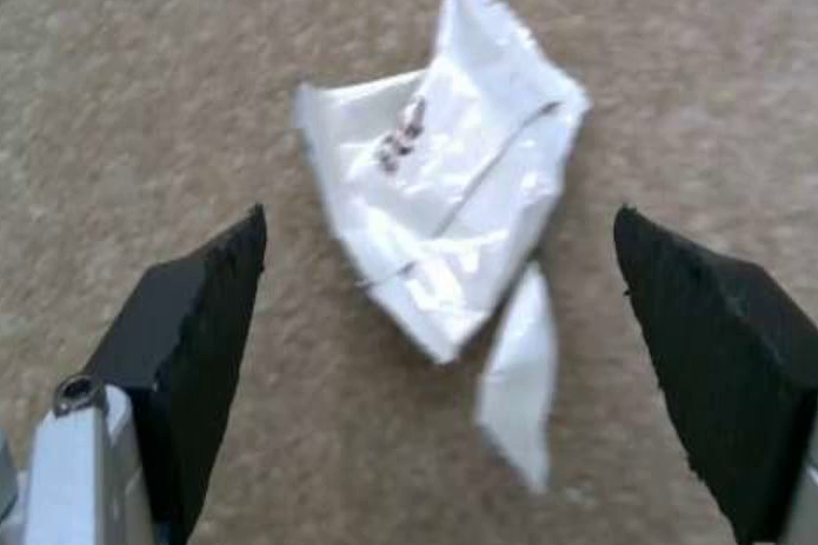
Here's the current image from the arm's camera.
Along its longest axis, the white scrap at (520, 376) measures 4.1 centimetres.
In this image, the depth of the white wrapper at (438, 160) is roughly 14.1 centimetres.
